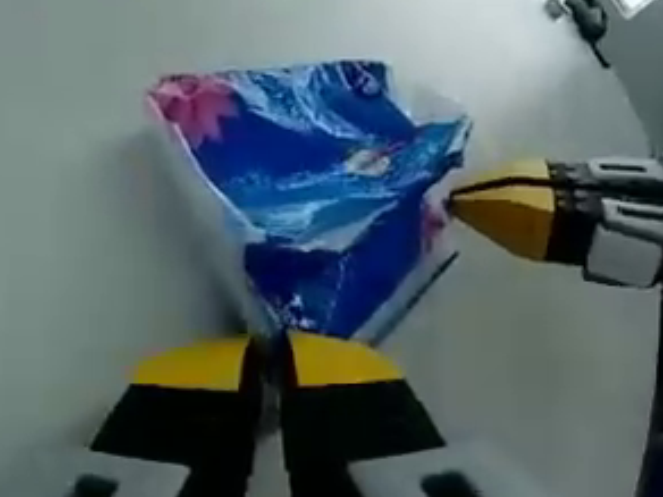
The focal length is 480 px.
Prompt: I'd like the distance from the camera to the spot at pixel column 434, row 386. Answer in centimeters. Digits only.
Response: 20.3

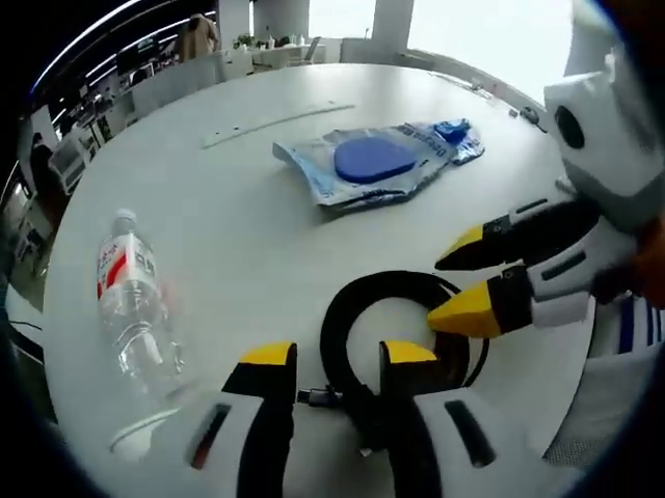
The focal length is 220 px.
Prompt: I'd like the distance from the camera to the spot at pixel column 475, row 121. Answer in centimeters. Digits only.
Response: 43.4

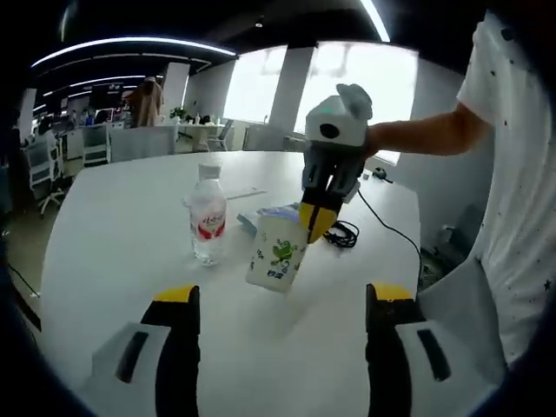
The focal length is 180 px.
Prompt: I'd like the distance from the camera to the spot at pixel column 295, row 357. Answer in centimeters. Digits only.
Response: 18.0

